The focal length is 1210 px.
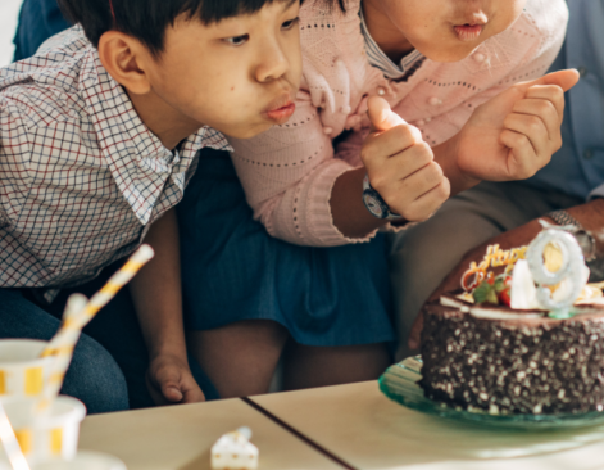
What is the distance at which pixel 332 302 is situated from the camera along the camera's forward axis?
167 centimetres

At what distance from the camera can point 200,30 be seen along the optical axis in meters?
1.36

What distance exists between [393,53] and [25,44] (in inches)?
24.6

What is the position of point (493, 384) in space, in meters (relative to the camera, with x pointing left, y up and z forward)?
(-0.16, -0.13, 1.03)

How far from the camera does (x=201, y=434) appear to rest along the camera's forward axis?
103 cm

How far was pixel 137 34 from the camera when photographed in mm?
1392

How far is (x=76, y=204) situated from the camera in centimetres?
149

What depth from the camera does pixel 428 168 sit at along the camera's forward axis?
141 centimetres

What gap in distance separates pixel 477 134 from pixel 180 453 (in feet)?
2.19

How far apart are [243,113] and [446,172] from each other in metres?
0.31

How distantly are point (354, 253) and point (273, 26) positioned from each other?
16.7 inches

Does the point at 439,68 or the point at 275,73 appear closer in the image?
the point at 275,73

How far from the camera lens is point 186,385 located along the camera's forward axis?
1.49 metres

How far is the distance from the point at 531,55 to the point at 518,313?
2.37ft

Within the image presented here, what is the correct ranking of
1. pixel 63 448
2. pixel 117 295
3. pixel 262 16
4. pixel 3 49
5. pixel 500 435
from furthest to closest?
pixel 3 49 > pixel 117 295 > pixel 262 16 > pixel 500 435 > pixel 63 448

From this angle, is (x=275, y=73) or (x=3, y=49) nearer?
(x=275, y=73)

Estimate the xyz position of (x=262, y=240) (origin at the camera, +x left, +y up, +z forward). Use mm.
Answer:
(54, -7, 1659)

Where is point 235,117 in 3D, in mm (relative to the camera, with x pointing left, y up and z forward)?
(78, 137, 1416)

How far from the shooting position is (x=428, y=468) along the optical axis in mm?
971

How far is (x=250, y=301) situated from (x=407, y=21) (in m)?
0.43

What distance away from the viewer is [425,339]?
1084 millimetres

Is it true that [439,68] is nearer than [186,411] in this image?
No

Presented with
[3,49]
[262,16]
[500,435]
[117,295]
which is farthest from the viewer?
[3,49]
